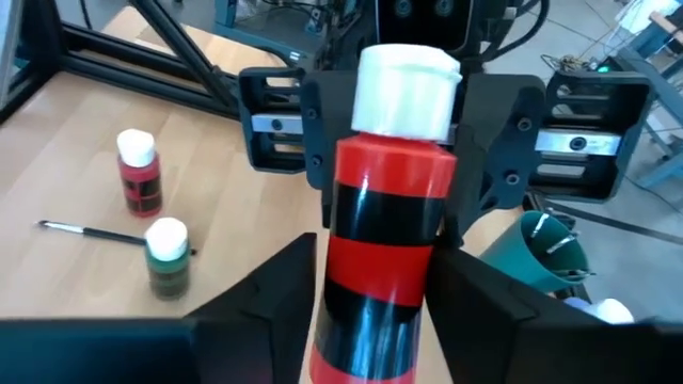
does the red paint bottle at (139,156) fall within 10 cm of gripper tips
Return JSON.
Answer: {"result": false}
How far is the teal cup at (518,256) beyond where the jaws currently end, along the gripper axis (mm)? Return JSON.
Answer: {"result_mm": 214}
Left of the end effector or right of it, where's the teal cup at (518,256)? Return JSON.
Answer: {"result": "right"}
